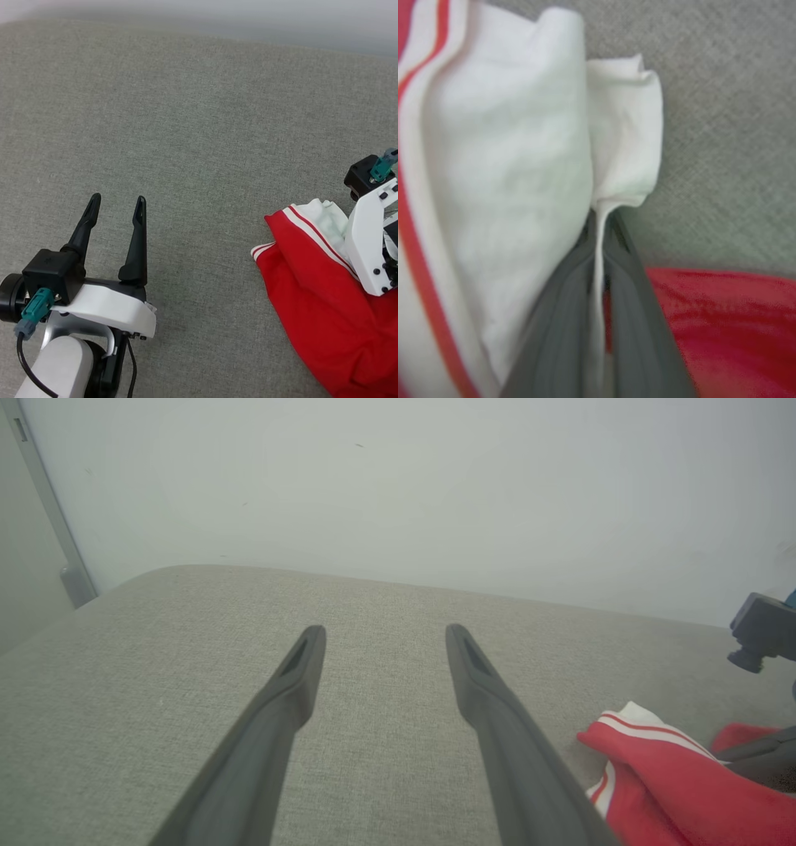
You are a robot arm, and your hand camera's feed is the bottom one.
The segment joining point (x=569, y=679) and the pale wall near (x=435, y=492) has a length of 376 mm.
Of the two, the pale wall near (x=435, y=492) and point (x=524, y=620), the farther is the pale wall near (x=435, y=492).
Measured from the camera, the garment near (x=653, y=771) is 165 mm away.
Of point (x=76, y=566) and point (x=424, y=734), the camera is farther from point (x=76, y=566).
